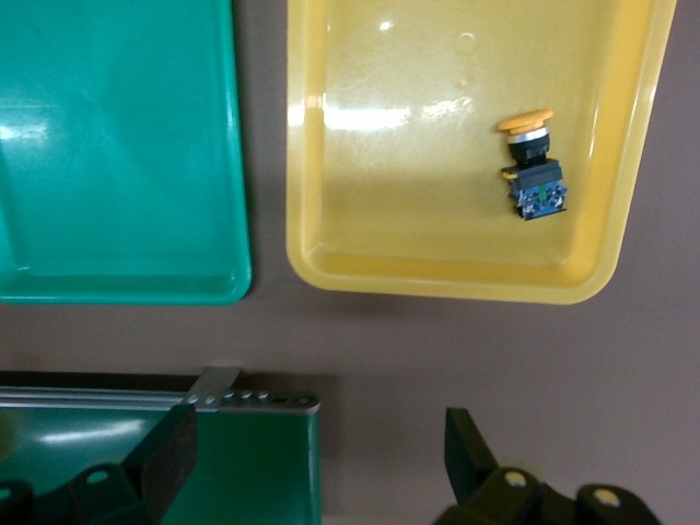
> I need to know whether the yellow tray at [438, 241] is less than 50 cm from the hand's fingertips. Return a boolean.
True
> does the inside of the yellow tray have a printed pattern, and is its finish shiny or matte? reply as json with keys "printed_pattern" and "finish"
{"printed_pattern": false, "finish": "shiny"}
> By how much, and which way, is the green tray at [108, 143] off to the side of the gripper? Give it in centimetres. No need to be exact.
20 cm to the left.
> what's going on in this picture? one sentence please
a push button with a yellow-orange cap sits in a yellow tray next to a teal green tray on a greyish surface, with black gripper parts along the bottom edge.
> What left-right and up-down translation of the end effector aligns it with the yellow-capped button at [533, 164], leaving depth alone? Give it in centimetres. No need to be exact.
15 cm to the right, 12 cm up.
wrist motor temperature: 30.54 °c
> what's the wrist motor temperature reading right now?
the wrist motor is at 30.54 °c.
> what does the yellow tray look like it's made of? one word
plastic
